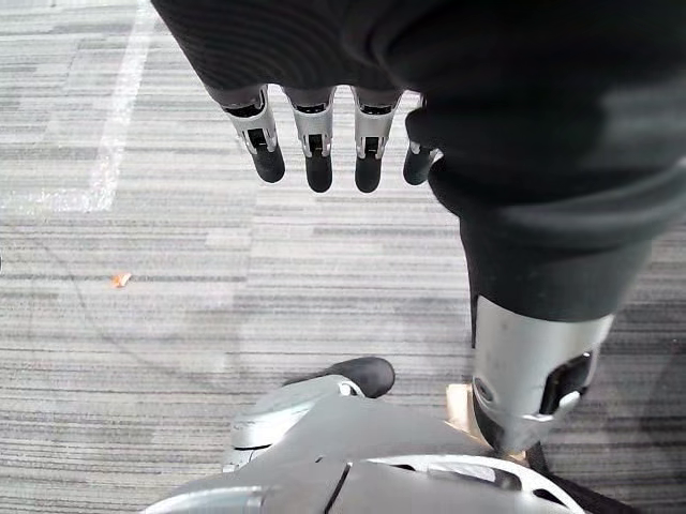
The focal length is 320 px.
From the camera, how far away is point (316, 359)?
54.3cm

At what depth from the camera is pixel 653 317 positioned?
551 millimetres

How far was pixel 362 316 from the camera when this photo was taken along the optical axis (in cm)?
56.3

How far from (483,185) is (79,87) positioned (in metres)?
1.015

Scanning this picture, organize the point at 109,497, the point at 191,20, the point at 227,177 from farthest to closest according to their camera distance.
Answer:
the point at 227,177, the point at 109,497, the point at 191,20

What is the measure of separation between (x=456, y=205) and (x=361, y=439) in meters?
0.158

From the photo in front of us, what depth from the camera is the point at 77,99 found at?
28.53 inches

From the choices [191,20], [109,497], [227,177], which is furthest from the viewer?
[227,177]

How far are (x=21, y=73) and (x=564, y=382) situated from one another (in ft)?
3.890

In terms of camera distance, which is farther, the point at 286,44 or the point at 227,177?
the point at 227,177

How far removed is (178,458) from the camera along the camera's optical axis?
1.647 feet

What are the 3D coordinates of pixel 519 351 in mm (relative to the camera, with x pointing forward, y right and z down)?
(83, 43, 22)

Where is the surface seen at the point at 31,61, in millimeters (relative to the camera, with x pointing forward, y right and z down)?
(766, -777, -499)

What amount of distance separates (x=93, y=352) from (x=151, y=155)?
397 mm

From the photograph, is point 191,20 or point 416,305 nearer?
point 191,20

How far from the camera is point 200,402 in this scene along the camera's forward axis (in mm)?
525

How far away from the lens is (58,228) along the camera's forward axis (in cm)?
62.6

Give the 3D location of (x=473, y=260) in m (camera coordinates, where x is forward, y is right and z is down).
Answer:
(0.077, 0.029, -0.002)

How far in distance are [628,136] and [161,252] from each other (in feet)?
2.242

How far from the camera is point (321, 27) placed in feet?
0.212

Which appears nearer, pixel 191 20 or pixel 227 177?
pixel 191 20

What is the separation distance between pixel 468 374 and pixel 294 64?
547 mm

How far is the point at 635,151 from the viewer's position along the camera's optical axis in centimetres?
4.8
